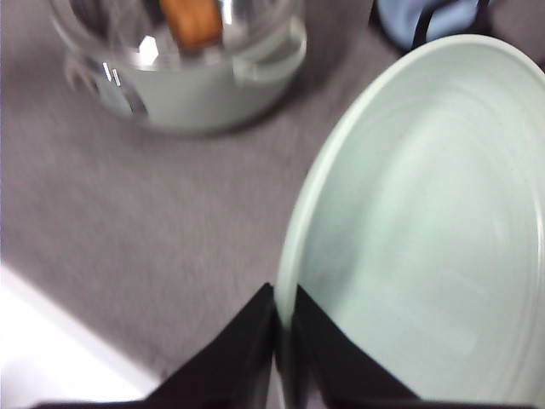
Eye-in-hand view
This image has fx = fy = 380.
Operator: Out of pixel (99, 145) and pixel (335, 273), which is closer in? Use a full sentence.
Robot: The nearer to the camera, of pixel (99, 145) and pixel (335, 273), is pixel (335, 273).
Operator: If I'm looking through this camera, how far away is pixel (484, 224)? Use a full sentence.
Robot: Pixel (484, 224) is at a depth of 183 mm.
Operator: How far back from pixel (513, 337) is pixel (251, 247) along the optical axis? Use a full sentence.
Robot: The extra depth of pixel (251, 247) over pixel (513, 337) is 196 mm.
